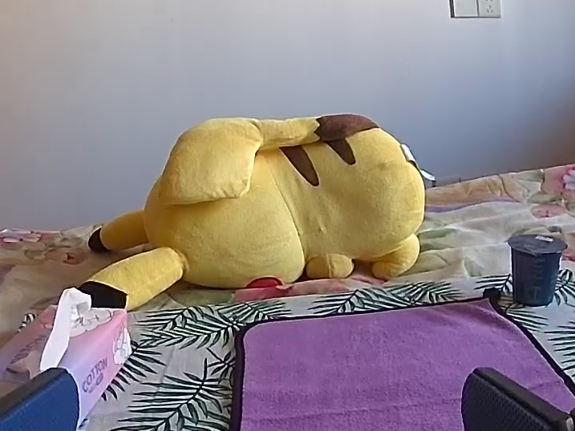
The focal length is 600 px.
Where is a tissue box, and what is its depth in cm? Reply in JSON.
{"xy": [77, 353], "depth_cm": 47.7}
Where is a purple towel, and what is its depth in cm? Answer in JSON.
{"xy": [381, 386], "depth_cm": 49.2}
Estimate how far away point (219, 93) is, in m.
1.762
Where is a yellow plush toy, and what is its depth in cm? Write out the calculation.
Location: (285, 202)
Opposite edges: (143, 206), (424, 197)
Size in the image = sqrt((424 - 143)^2 + (206 - 197)^2) = 281 px
Physical size ≈ 38.0 cm
Depth = focal length * physical size / size in the image = 600 * 38.0 / 281 = 81.1 cm
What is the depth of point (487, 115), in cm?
181.6
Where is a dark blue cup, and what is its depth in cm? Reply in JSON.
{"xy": [535, 269], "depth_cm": 60.9}
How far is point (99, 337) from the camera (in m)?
0.512
